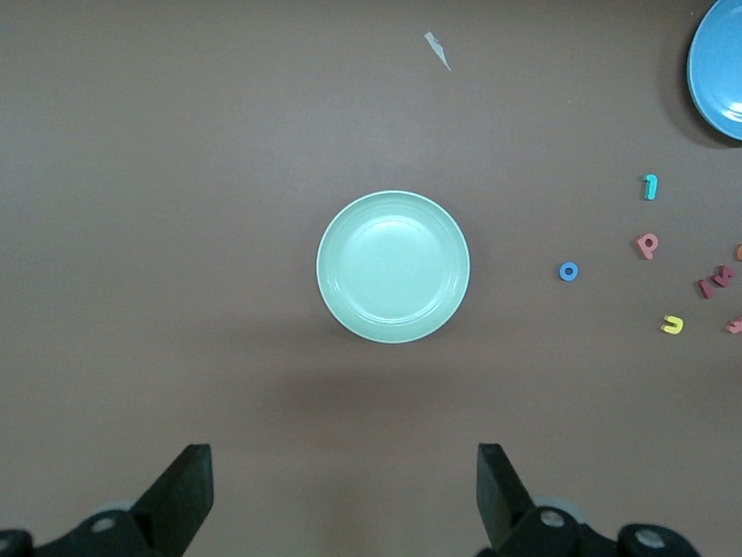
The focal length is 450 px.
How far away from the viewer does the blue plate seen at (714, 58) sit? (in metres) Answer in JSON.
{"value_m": 0.572}
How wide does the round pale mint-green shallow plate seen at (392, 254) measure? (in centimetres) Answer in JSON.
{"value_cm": 19.6}
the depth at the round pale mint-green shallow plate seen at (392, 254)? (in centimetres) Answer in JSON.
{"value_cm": 59.7}
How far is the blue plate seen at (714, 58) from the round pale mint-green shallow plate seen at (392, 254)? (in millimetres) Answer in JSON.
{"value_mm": 483}
